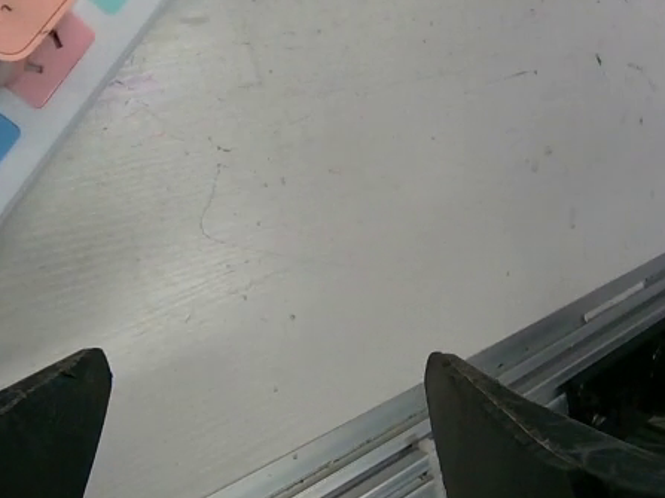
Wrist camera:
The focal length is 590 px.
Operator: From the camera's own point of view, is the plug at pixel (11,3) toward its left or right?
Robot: left
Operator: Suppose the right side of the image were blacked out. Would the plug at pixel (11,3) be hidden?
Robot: no
